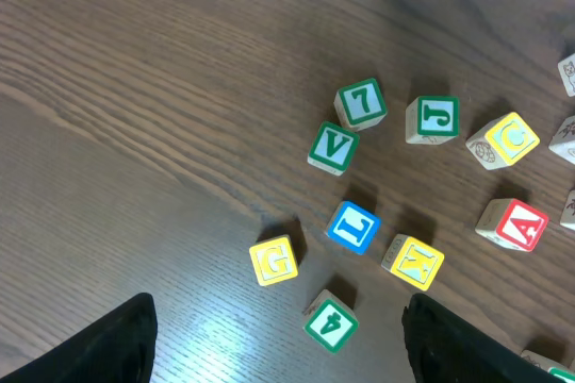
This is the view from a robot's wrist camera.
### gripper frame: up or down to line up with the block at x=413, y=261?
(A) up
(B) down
B

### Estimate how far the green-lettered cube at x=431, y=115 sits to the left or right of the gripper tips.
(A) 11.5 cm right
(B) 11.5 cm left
A

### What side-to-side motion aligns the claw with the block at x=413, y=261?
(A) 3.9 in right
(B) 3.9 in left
A

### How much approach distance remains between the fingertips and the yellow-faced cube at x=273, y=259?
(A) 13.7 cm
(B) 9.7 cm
A

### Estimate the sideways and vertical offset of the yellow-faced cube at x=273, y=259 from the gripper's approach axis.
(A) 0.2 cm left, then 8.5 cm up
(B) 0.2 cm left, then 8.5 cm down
B

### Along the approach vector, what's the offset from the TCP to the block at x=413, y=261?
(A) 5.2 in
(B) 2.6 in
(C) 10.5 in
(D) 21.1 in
A

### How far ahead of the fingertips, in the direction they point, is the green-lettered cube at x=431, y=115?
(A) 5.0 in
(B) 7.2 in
B

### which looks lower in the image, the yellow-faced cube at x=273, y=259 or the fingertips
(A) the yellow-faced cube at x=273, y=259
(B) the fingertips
B

